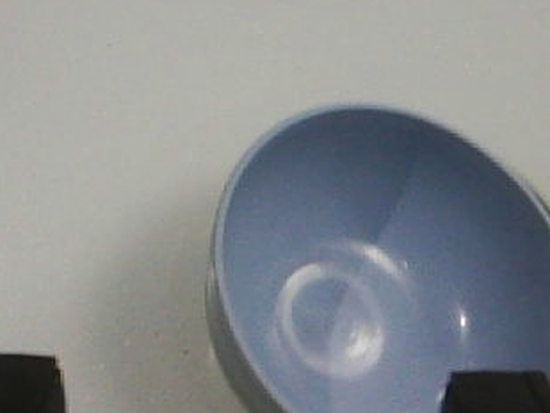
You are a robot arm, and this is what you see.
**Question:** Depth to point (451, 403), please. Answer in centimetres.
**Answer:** Estimated at 10.7 cm.

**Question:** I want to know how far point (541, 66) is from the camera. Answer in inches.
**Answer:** Somewhere near 16.1 in.

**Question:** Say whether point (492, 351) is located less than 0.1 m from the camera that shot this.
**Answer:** No

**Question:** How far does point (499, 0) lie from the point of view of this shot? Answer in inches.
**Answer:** About 16.6 in from the camera.

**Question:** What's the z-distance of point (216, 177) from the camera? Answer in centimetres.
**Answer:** It's 37.5 cm away.

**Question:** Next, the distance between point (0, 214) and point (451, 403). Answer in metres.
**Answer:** Straight line: 0.289 m.

